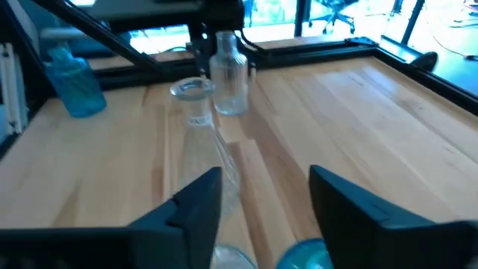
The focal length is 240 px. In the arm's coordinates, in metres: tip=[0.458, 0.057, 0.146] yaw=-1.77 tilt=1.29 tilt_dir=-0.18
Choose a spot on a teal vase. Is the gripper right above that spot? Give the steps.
Teal vase: pixel (306, 256)
Going straight down, the gripper lands: below the image
Gap right in the image: about 0.025 m
Gap up in the image: about -0.002 m
Image right, in the arm's axes = (cos(yaw), sin(yaw)) = (cos(-1.77), sin(-1.77)) = (-0.198, -0.980)
Image up, in the arm's axes = (-sin(yaw), cos(yaw)) = (0.980, -0.198)
Move = gap right * image right + gap up * image up = 0.025 * (-0.198, -0.980) + (-0.002) * (0.980, -0.198) = (-0.007, -0.024) m
Target = tip + move = (0.458, 0.057) + (-0.007, -0.024) = (0.451, 0.033) m
Distance to move = sqrt((-0.007)^2 + (-0.024)^2) = 0.025 m
Lined up (within 0.02 m)? 0.025 >= 0.02, so no
